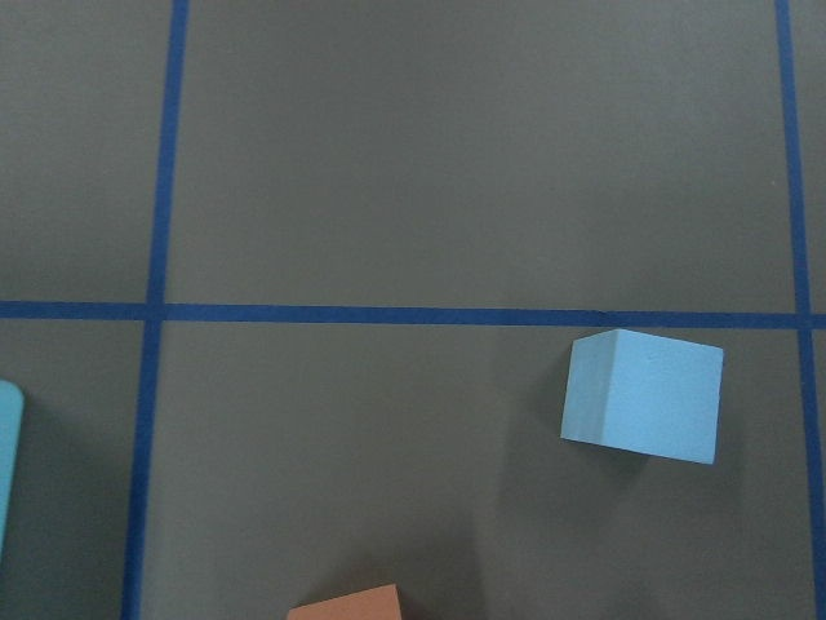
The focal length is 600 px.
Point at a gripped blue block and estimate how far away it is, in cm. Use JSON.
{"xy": [643, 390], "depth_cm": 30.8}
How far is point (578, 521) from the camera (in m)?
0.351
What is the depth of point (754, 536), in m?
0.358
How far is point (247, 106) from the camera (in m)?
0.366
